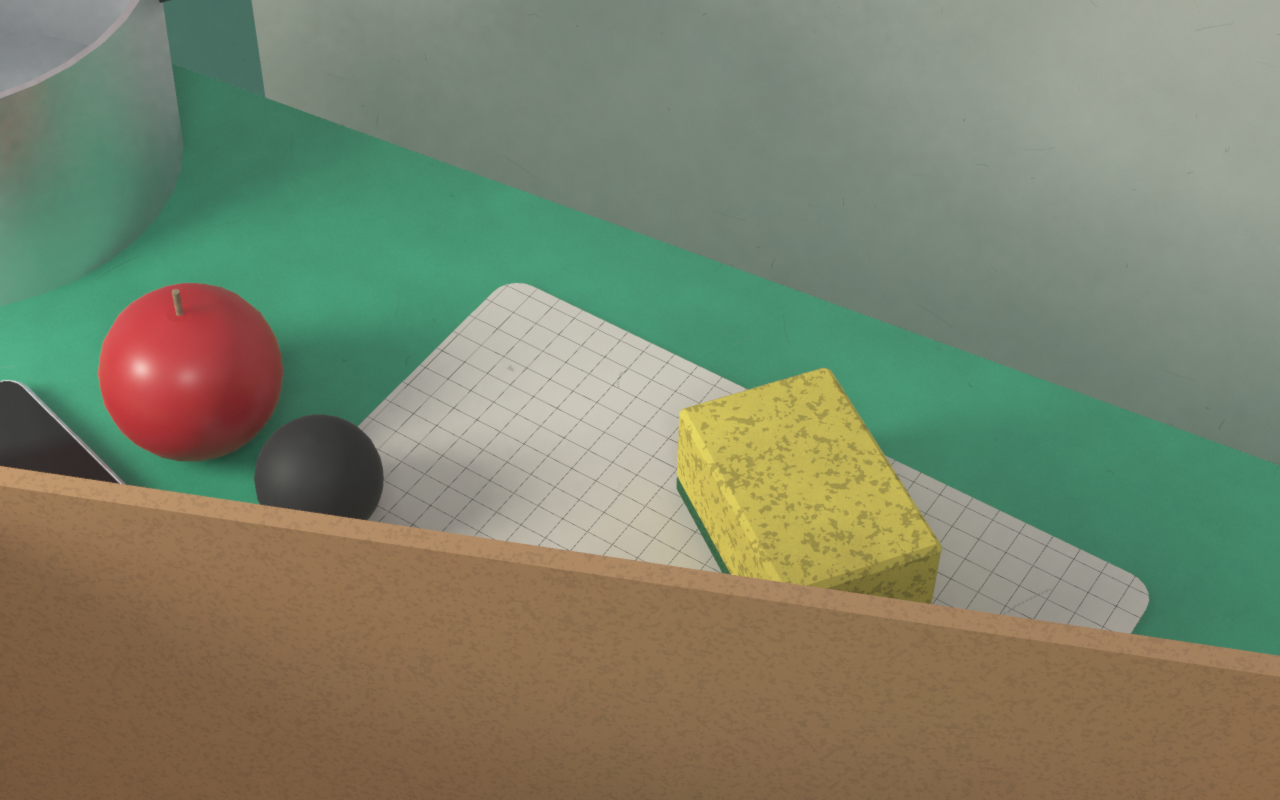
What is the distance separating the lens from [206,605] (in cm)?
56.2

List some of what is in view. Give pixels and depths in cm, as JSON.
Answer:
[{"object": "sponge", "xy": [802, 492], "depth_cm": 70.9}]

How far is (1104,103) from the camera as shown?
1.067 meters

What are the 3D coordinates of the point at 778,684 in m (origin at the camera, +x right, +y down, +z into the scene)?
(0.034, 0.070, 0.543)

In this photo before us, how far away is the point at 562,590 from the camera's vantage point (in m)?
0.531

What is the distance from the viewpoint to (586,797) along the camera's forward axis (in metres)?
0.596

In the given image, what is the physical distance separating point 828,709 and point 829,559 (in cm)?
14.7

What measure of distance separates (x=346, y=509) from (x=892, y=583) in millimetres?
179

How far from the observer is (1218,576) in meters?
0.742

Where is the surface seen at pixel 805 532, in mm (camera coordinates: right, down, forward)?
(52, 42, 698)

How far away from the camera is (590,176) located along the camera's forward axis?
127.3 cm

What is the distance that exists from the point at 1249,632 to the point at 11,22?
554 mm

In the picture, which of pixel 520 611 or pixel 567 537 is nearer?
pixel 520 611

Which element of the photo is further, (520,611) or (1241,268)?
(1241,268)

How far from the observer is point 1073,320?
1.171 m

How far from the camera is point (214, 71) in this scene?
238.3 centimetres

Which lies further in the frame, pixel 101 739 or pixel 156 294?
pixel 156 294

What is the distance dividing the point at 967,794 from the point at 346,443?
10.03 inches
